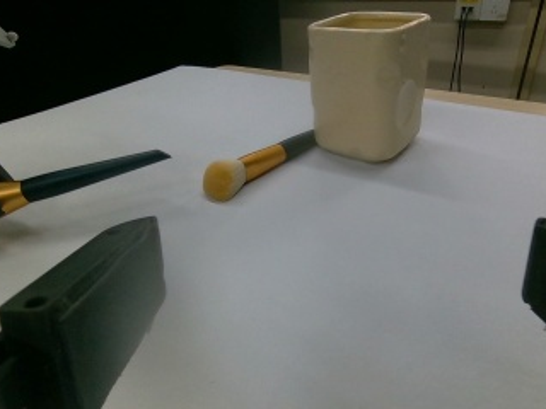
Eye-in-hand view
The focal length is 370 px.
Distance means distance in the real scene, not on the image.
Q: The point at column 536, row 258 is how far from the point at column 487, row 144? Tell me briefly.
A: Straight line: 11.1 inches.
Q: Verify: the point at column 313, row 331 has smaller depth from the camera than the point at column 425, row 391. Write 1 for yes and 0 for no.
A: 0
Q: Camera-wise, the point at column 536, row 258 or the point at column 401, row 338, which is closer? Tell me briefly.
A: The point at column 536, row 258 sits closer.
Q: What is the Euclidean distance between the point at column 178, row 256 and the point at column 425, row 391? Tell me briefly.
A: It comes to 6.5 inches.
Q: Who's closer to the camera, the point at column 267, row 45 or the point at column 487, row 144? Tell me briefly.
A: The closer one is the point at column 487, row 144.
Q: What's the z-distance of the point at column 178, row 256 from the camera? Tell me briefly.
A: Its depth is about 9.7 inches.
